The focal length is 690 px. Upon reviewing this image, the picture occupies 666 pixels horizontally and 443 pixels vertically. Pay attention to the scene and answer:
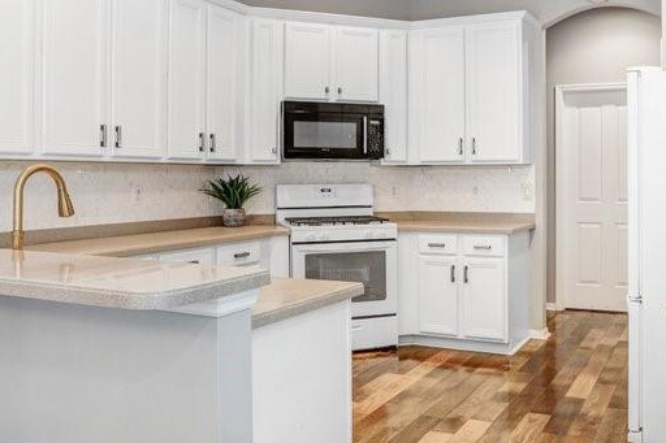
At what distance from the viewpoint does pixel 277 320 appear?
1915 millimetres

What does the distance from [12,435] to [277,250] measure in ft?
8.49

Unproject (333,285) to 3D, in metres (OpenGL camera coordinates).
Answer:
(0.01, -0.20, -2.19)

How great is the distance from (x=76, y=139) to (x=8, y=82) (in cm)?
44

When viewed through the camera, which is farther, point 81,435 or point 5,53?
point 5,53

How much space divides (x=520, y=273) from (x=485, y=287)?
40cm

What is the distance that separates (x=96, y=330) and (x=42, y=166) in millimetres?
698

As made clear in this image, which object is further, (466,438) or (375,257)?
(375,257)

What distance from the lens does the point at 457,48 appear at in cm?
487

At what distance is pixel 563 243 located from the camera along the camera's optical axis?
5.85 meters

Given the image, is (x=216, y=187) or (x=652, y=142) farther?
(x=216, y=187)

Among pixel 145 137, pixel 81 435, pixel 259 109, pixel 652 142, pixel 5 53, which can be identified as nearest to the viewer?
pixel 81 435

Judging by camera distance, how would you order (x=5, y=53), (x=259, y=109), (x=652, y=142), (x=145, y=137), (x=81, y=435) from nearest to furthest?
1. (x=81, y=435)
2. (x=652, y=142)
3. (x=5, y=53)
4. (x=145, y=137)
5. (x=259, y=109)

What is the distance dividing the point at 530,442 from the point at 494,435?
0.17 meters

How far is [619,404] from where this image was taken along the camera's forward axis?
3496mm

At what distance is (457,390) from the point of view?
389 cm

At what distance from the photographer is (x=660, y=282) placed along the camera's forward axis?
2.88m

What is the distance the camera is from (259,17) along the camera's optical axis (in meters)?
4.79

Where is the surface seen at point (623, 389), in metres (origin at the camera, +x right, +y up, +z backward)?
(1.65, -0.95, -3.74)

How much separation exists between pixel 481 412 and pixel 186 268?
221 cm

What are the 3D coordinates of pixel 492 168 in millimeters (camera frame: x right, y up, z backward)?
(1231, 409, -5137)

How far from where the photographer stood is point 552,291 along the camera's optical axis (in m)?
5.97

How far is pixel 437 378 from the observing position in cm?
413
